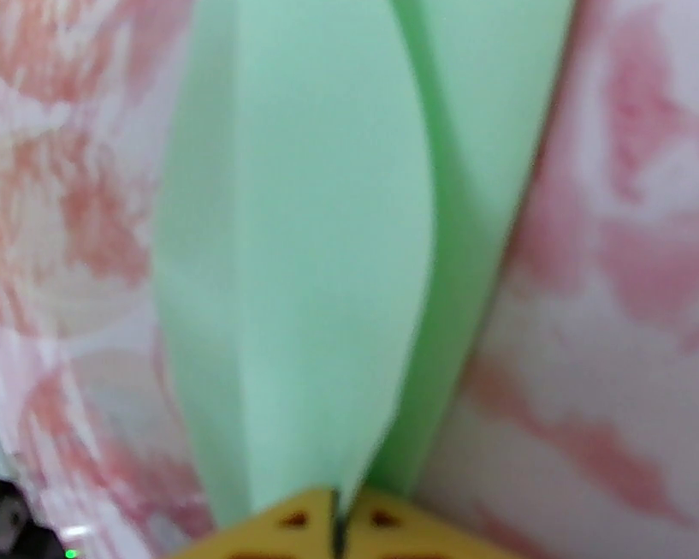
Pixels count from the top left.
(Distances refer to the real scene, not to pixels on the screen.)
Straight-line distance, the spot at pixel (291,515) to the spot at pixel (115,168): 5.3 inches.
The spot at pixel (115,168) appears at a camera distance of 6.8 inches.
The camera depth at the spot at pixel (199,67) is 4.9 inches.
